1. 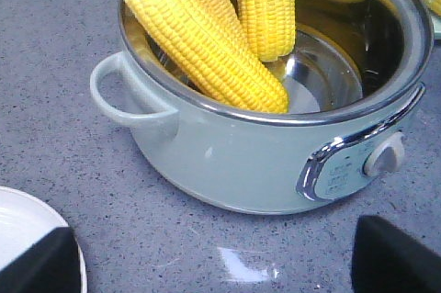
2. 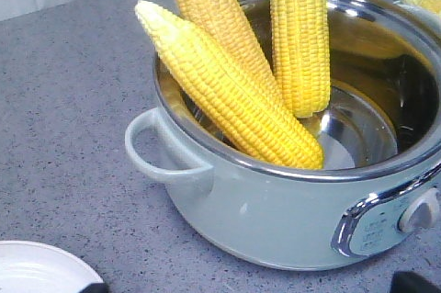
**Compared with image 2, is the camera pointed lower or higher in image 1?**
lower

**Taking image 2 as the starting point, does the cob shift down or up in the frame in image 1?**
up

